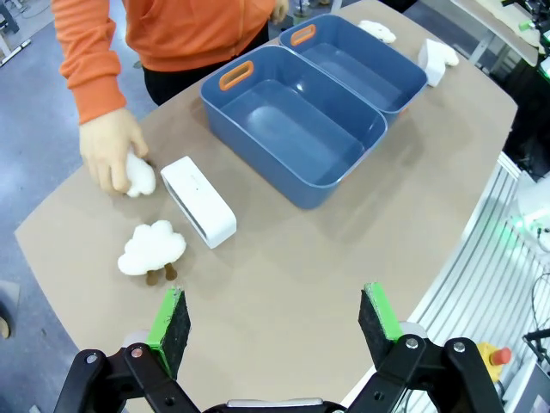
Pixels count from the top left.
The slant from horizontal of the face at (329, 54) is 5°.
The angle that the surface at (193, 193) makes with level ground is 0°.
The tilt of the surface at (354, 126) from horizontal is 86°.
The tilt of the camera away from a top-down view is 24°.
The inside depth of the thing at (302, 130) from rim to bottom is 8.5 centimeters.
